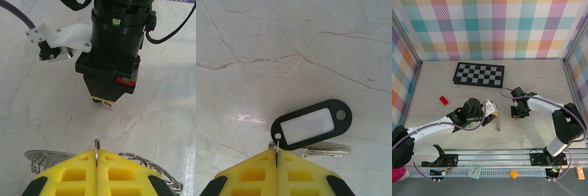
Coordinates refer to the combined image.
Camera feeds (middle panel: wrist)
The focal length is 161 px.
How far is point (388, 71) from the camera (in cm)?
8.5
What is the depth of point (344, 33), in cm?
8.2
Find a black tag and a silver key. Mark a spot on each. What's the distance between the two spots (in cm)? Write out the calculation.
Black tag: pixel (308, 125), depth ≈ 10.4 cm
Silver key: pixel (327, 152), depth ≈ 10.8 cm
Offset in the image plane ≈ 2.3 cm
Depth offset = 10.8 - 10.4 = 0.4 cm
Straight-line distance = sqrt(offset in the image plane^2 + depth offset^2) = sqrt(2.3^2 + 0.4^2) = 2.3 cm
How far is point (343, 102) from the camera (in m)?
0.094
